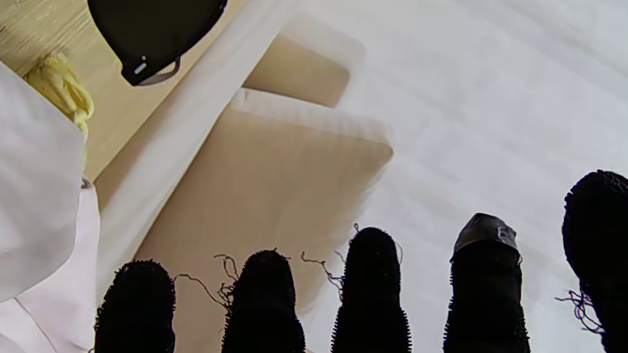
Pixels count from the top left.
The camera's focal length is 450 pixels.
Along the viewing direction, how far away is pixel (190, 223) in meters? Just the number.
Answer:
0.540
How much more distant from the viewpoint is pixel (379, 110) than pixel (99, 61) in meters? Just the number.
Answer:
0.254
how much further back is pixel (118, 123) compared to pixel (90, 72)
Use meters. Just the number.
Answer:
0.100
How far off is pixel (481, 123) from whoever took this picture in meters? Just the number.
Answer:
0.613
